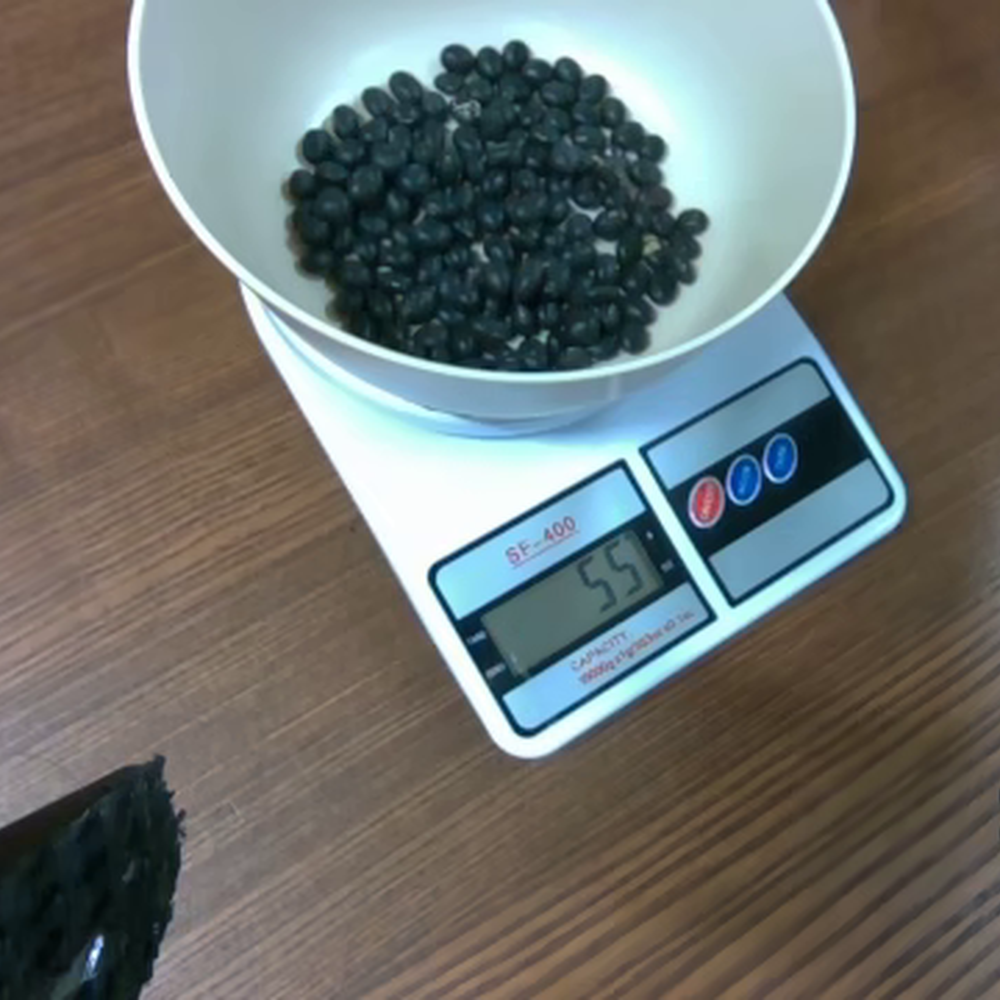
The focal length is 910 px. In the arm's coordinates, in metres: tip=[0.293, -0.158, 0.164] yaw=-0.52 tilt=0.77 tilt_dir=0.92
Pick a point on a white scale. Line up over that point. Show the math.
White scale: at (598, 543)
Going straight down, the gripper lands at: (532, 798)
Gap right in the image ≈ 0.015 m
Gap up in the image ≈ 0.072 m
Image right, in the arm's axes = (cos(yaw), sin(yaw)) = (cos(-0.52), sin(-0.52)) = (0.868, -0.497)
Image up, in the arm's axes = (-sin(yaw), cos(yaw)) = (0.497, 0.868)
Move = gap right × image right + gap up × image up = 0.015 × (0.868, -0.497) + 0.072 × (0.497, 0.868) = (0.049, 0.055) m
Goal = tip + move = (0.293, -0.158) + (0.049, 0.055) = (0.342, -0.103) m
Length of the move = √(0.049² + 0.055²) = 0.074 m
Lined up before the move (within 0.02 m)? 0.074 ≥ 0.02, so no
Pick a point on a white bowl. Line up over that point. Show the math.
White bowl: at (720, 68)
Going straight down, the gripper lands at: (532, 798)
Gap right in the image ≈ 0.043 m
Gap up in the image ≈ 0.204 m
Image right, in the arm's axes = (cos(yaw), sin(yaw)) = (cos(-0.52), sin(-0.52)) = (0.868, -0.497)
Image up, in the arm's axes = (-sin(yaw), cos(yaw)) = (0.497, 0.868)
Move = gap right × image right + gap up × image up = 0.043 × (0.868, -0.497) + 0.204 × (0.497, 0.868) = (0.139, 0.156) m
Goal = tip + move = (0.293, -0.158) + (0.139, 0.156) = (0.432, -0.002) m
Length of the move = √(0.139² + 0.156²) = 0.209 m
Lined up before the move (within 0.02 m)? 0.209 ≥ 0.02, so no
